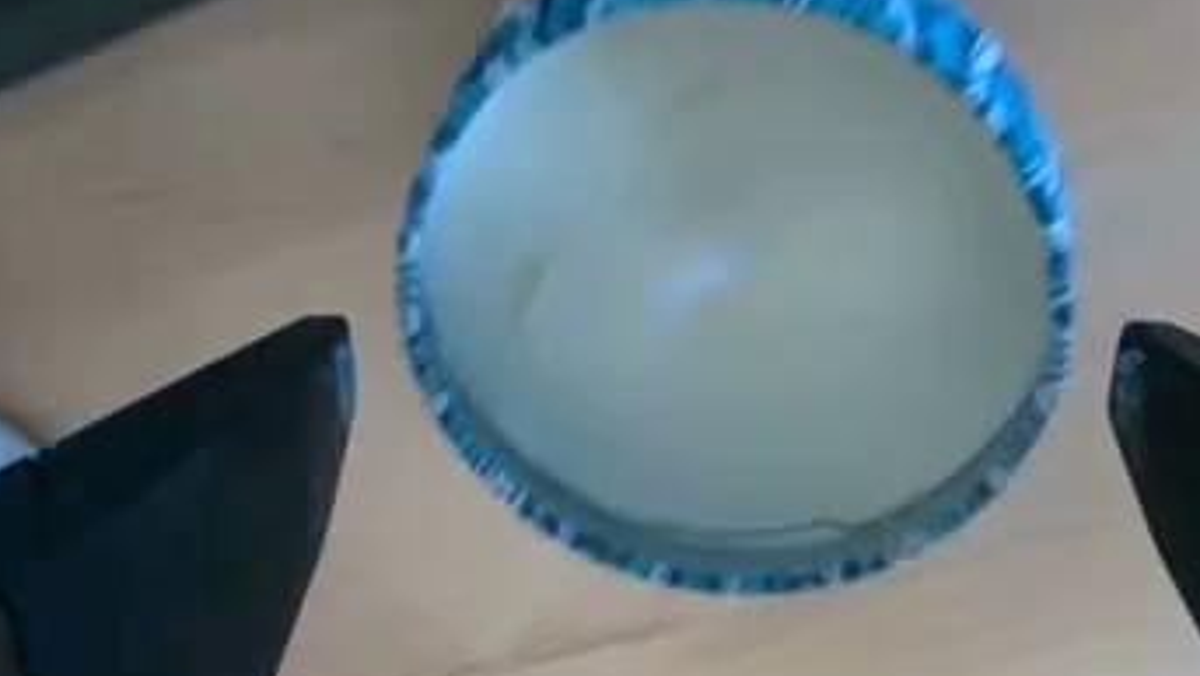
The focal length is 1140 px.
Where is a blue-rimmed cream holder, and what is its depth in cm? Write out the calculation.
Pixel: (732, 267)
Edge pixels: (400, 259), (1072, 259)
Apparent size = 1072 - 400 = 672 px
Real size ≈ 5.8 cm
Depth = focal length × real size / apparent size = 1140 × 5.8 / 672 = 9.8 cm
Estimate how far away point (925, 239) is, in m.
0.099
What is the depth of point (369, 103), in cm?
13.5
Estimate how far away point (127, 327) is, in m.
0.151
